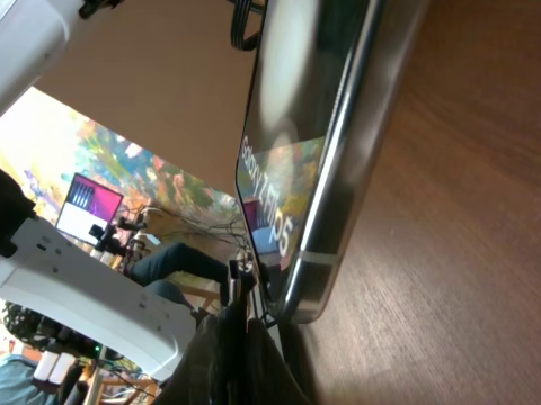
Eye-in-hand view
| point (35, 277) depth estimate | 28.6 cm |
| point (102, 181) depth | 237.0 cm |
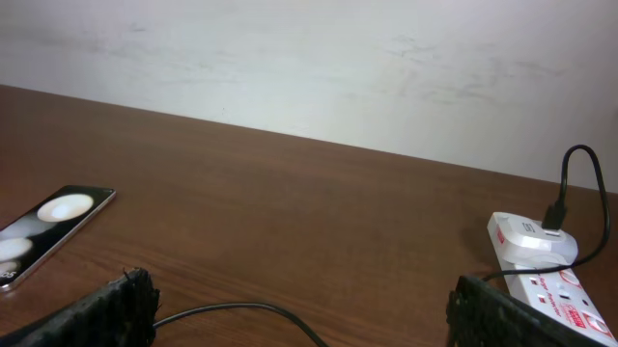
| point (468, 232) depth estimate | 41.5 cm |
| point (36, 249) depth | 32.0 cm |
